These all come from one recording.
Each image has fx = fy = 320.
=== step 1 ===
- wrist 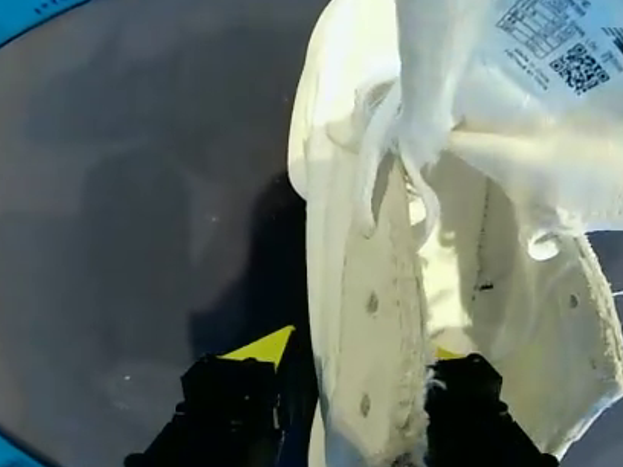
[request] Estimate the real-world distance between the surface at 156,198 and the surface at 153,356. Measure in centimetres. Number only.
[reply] 8.7
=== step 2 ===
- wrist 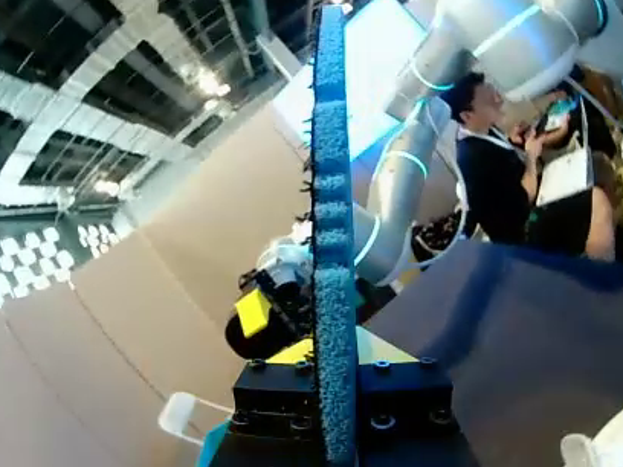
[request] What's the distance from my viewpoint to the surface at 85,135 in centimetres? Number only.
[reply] 466.4
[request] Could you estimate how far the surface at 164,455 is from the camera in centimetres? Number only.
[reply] 161.7
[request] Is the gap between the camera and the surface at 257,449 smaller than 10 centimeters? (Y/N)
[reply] Y
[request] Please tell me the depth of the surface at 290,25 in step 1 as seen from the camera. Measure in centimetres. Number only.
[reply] 17.1
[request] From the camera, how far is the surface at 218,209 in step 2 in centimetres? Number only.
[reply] 244.1
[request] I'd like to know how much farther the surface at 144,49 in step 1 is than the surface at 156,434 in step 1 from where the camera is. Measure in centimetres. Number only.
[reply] 2.4
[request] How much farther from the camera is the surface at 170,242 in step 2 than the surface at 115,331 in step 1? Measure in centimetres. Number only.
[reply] 240.5
